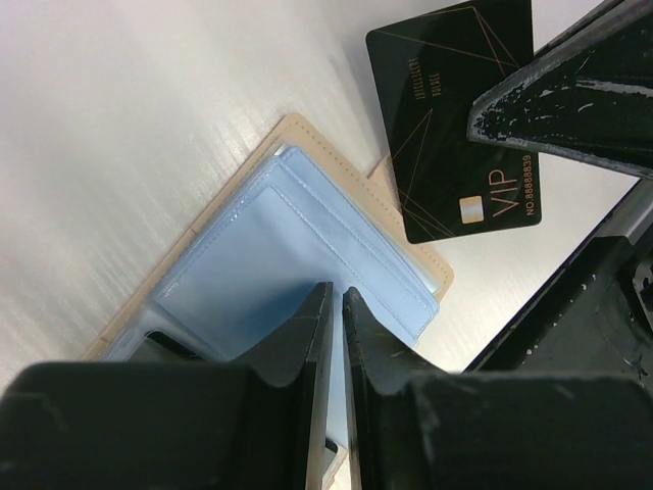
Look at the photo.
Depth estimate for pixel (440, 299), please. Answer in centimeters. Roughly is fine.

18

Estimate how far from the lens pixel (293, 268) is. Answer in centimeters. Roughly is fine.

15

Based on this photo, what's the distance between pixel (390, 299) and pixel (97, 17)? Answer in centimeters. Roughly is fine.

14

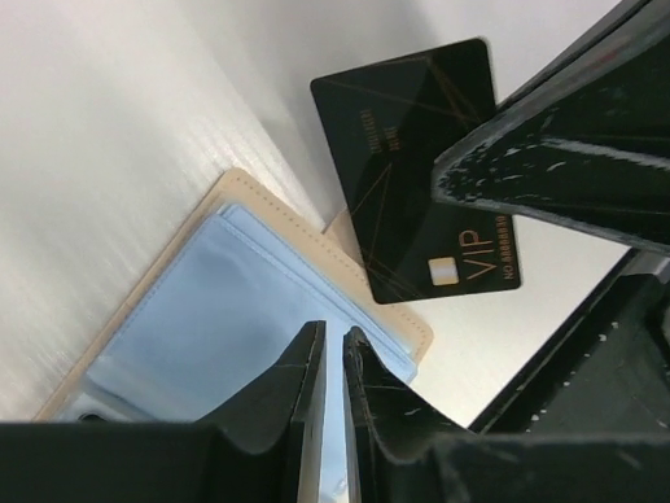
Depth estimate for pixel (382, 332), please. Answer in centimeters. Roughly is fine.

20

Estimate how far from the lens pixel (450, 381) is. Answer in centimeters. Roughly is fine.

21

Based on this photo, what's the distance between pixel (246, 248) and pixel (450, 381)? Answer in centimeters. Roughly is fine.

10

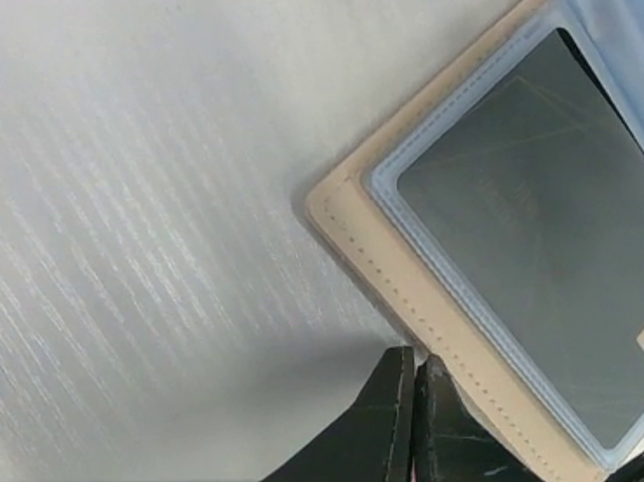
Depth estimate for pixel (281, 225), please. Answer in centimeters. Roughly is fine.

14

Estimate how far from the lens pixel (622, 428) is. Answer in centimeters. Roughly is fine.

16

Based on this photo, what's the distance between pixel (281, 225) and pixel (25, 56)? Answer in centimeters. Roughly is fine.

5

